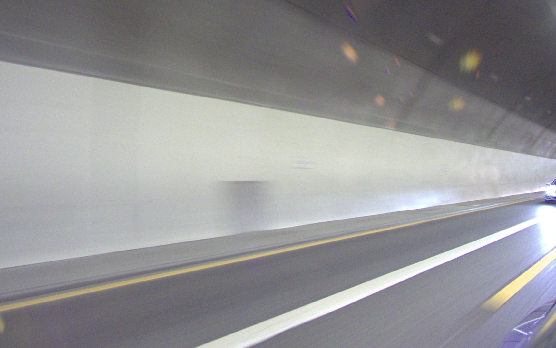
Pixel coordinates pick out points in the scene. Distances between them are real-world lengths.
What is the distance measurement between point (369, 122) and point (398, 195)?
11.2ft

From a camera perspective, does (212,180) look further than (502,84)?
No

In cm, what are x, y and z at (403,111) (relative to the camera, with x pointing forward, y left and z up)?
(1192, -458, 222)

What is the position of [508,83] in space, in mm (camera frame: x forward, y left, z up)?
(15464, -10832, 4105)

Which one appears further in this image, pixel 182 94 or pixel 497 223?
pixel 497 223

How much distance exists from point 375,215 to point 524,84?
11.8m

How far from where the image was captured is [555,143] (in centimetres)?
2963

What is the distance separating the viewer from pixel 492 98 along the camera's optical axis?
15.7 metres

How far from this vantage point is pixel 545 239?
7.55 m

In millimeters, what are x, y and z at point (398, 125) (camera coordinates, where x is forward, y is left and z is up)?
(12109, -4486, 1762)

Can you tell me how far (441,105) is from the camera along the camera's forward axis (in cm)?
1339

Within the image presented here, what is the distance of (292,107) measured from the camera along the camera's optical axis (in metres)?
8.48

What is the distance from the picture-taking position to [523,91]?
56.3 ft

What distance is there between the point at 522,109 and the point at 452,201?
8218mm

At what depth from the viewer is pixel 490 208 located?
14.0m

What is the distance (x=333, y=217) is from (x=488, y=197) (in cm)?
1434

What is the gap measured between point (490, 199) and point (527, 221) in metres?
8.76

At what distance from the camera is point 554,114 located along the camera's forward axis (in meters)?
22.9

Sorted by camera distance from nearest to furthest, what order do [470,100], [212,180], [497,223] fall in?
[212,180], [497,223], [470,100]

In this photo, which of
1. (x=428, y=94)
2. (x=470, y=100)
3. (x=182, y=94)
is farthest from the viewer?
(x=470, y=100)

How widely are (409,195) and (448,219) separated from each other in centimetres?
263

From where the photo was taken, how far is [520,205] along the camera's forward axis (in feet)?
50.6

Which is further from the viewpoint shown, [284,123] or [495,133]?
[495,133]
